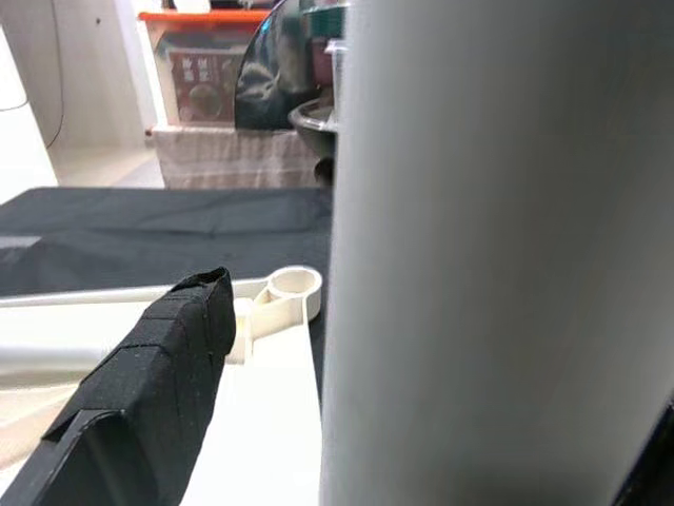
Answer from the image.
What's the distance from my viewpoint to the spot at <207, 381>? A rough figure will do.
8 cm
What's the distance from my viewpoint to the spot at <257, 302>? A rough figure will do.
40 cm
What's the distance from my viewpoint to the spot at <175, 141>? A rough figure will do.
103 cm
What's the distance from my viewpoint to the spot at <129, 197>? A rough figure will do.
71 cm
